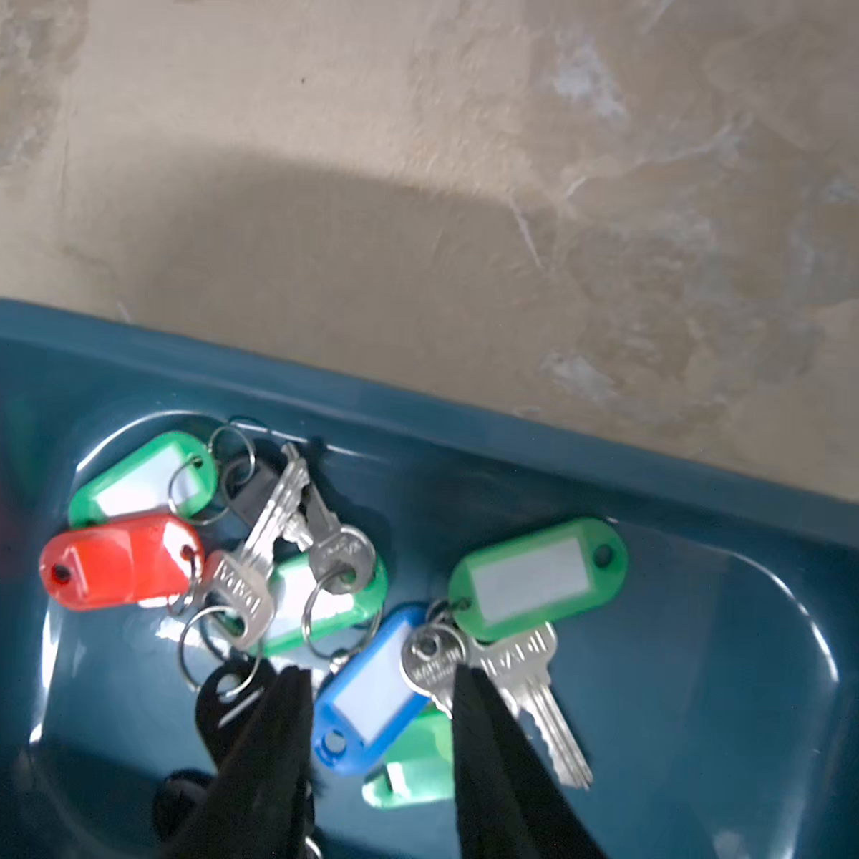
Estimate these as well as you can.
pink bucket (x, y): not visible
pixel of the blue tag: x=366, y=707
can see the green tag: yep
storage box position in the image: x=221, y=358
